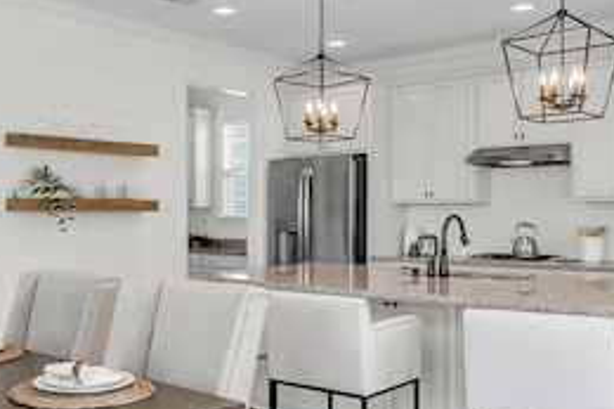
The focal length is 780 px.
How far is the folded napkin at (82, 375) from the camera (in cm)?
203.7
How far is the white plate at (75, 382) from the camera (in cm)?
199.1
